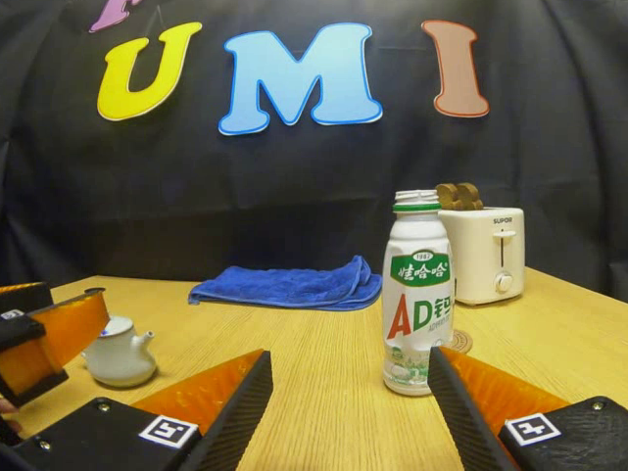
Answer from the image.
Input: I'd like the distance from the camera to the teapot at x=119, y=357.
Output: 20.7 centimetres
Input: how wide is the bottle at x=419, y=250, more than 2.4 centimetres? (Y/N)
Output: Y
Input: what depth is the blue cloth at x=341, y=289 at
Output: 51.0 centimetres
